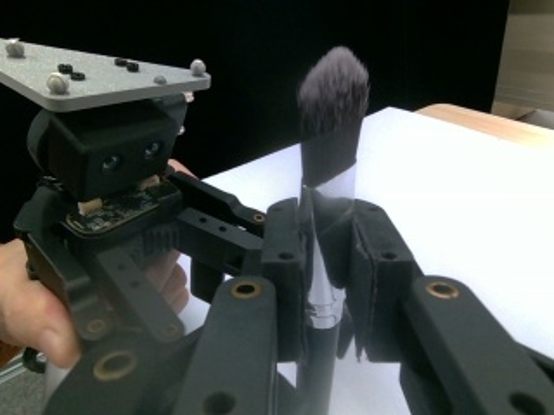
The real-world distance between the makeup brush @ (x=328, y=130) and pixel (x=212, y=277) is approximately 13.7 cm.
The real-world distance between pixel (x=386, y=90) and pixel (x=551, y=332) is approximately 89.6 cm.
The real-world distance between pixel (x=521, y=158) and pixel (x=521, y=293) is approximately 19.6 cm.
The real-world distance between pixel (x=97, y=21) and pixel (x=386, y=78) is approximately 69.3 cm.
